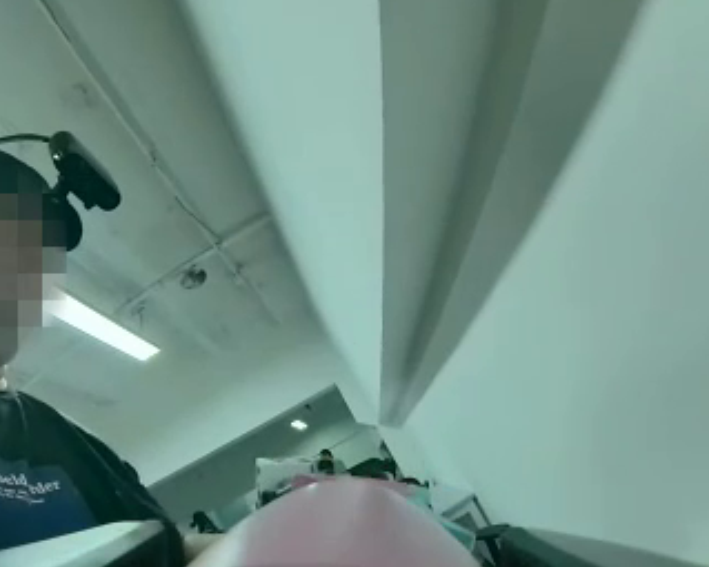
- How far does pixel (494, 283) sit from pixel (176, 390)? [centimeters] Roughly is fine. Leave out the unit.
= 381
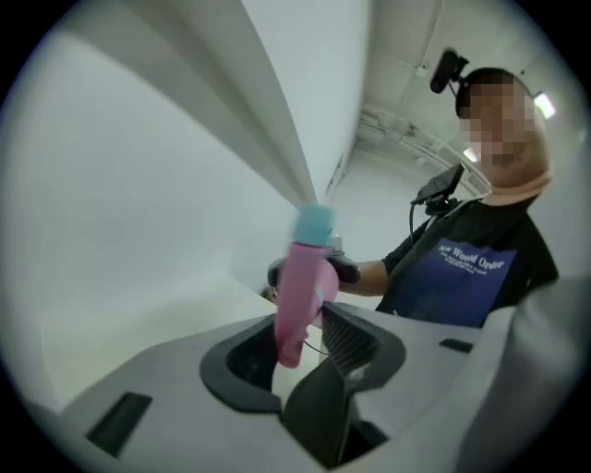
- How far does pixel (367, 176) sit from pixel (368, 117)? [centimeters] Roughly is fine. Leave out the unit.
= 97
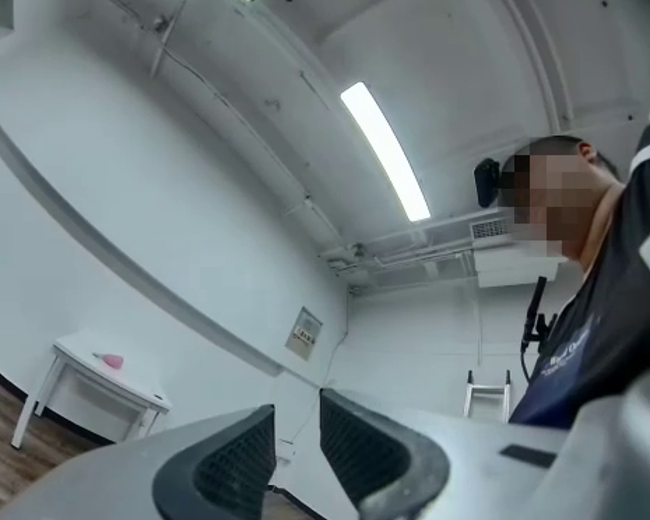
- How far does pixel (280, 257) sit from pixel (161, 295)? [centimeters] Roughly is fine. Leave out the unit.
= 127
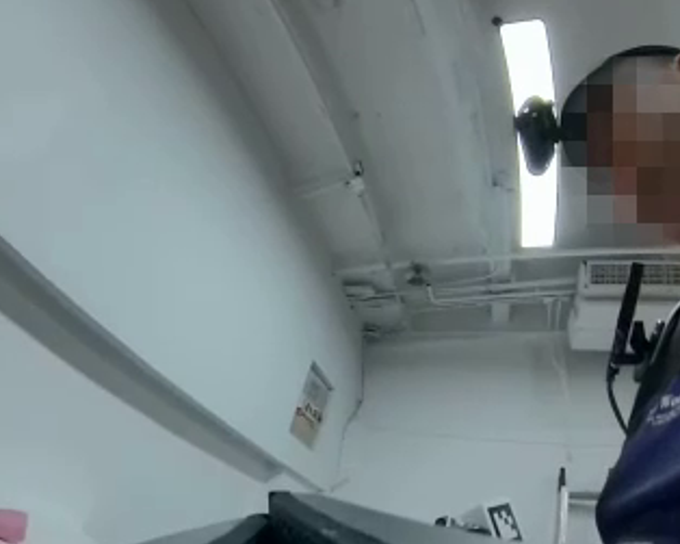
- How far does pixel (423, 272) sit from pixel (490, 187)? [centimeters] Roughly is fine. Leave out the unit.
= 68
